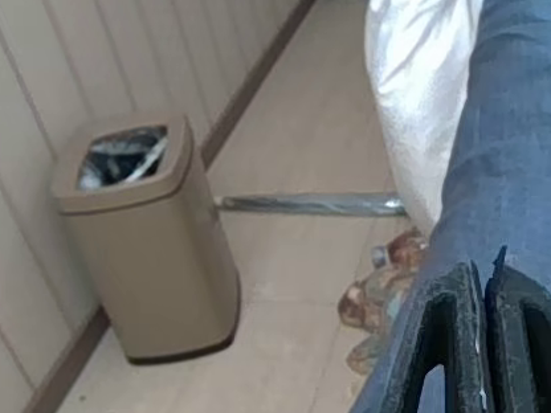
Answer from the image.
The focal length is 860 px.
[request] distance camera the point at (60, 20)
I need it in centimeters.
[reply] Approximately 124.0 cm
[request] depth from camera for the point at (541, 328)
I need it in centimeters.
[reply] Approximately 11.1 cm
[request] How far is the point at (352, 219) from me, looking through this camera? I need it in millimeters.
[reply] Approximately 1373 mm
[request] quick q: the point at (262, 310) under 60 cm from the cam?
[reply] No
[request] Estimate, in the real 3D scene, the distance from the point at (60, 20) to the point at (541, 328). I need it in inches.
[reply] Approximately 47.2 in
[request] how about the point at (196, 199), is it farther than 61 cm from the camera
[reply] Yes
